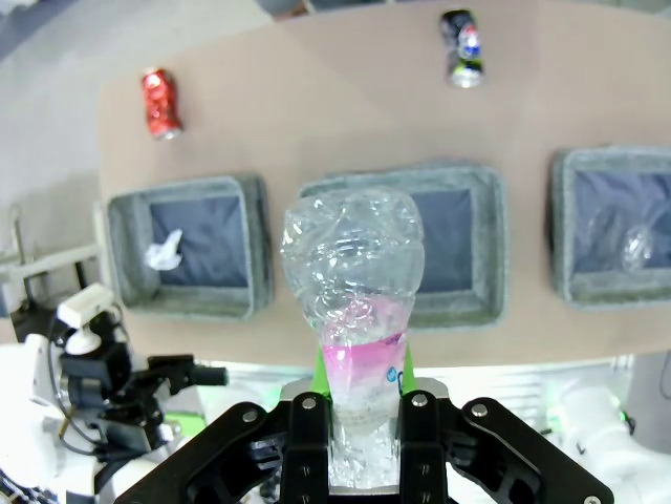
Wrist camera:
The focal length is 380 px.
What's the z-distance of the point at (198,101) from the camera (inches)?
Roughly 24.1 in.
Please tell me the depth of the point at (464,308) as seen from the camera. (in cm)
Roughly 57.4 cm.
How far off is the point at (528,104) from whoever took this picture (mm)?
Roughly 491 mm.
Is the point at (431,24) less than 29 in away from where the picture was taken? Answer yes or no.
Yes.
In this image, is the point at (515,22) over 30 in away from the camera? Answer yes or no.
No.
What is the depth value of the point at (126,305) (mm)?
Roughly 648 mm.
